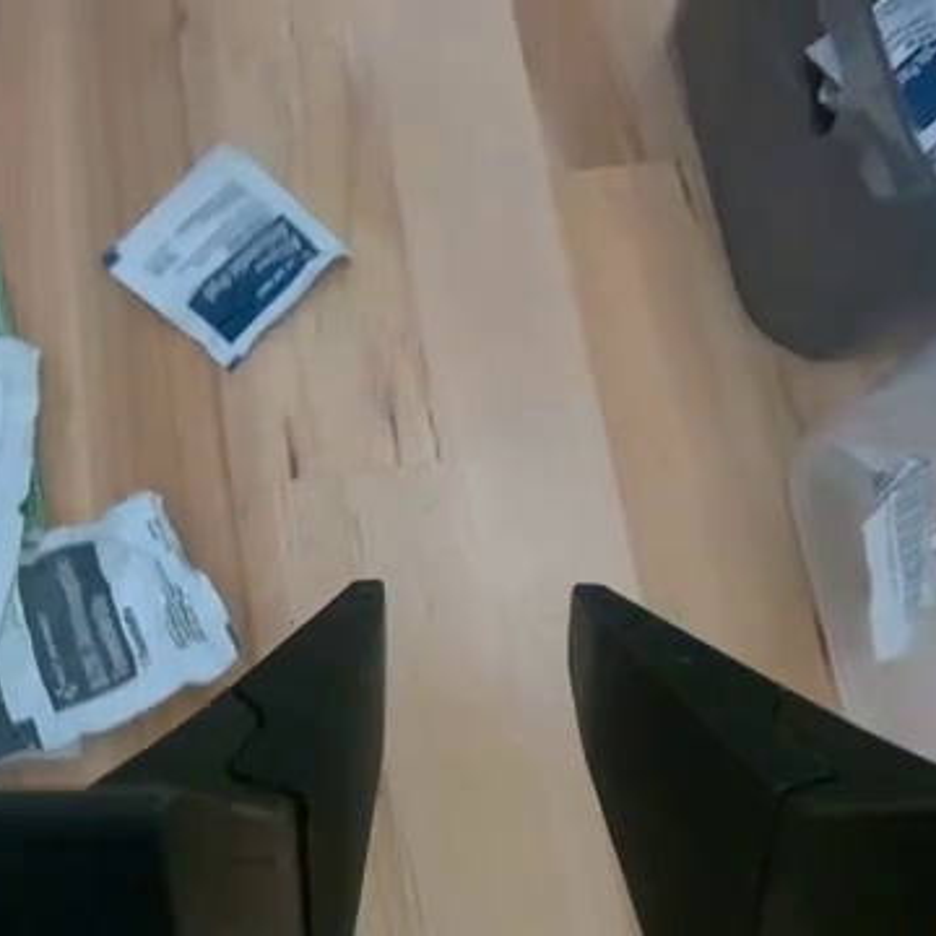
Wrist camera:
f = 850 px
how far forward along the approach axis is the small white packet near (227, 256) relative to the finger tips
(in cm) That'd be 13.2cm.
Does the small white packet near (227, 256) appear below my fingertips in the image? No.
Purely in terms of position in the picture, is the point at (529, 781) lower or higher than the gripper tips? In the picture, the point at (529, 781) appears lower than the gripper tips.
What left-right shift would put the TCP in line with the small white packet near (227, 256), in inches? Something like 2.2in left.
